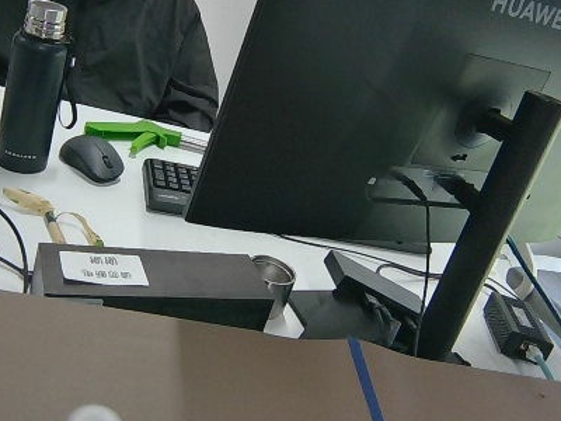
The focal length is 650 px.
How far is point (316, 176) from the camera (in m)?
0.616
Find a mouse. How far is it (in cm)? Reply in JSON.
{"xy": [87, 153], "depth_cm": 92.4}
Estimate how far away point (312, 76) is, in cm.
55.6
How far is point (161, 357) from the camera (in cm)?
47.8
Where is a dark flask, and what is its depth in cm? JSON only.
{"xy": [35, 79], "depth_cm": 82.4}
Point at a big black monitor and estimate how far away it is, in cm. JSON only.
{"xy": [403, 23], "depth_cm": 55.7}
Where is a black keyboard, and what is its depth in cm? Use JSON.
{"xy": [169, 181], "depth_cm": 93.5}
